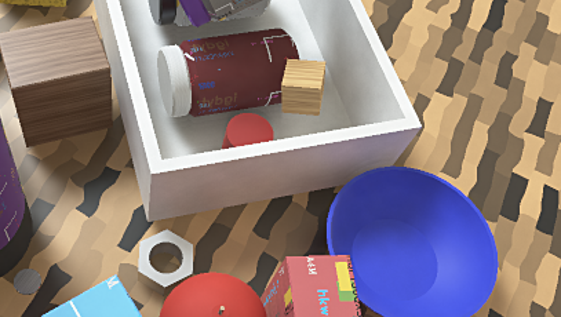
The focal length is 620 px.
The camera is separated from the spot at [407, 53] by 609 mm.
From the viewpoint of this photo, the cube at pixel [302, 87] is 460 mm away.
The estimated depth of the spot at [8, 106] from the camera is 486 mm.
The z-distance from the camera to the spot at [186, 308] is 371 mm.
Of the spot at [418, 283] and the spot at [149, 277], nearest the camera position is the spot at [149, 277].
